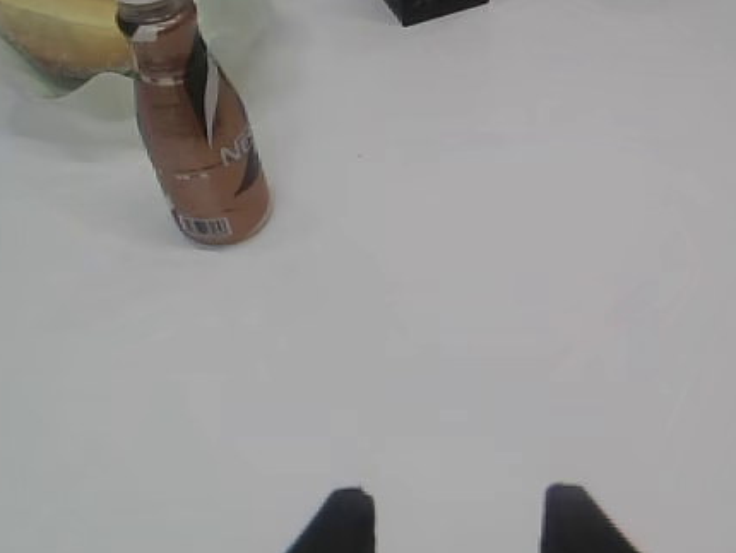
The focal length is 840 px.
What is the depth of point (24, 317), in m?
0.472
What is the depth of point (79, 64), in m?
0.580
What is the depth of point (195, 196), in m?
0.466
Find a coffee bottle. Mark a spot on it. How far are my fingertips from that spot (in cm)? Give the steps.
Where the fingertips would meet: at (455, 547), depth: about 12.0 cm
Coffee bottle: at (190, 113), depth: about 43.0 cm
Ahead = object depth - fingertip depth = 43.0 - 12.0 = 31.0 cm
Right of the fingertips: about -12.9 cm
Down from the fingertips: about -13.9 cm
Distance = sqrt(ahead^2 + right^2 + down^2) = sqrt(31.0^2 + (-12.9)^2 + (-13.9)^2) = 36.3 cm
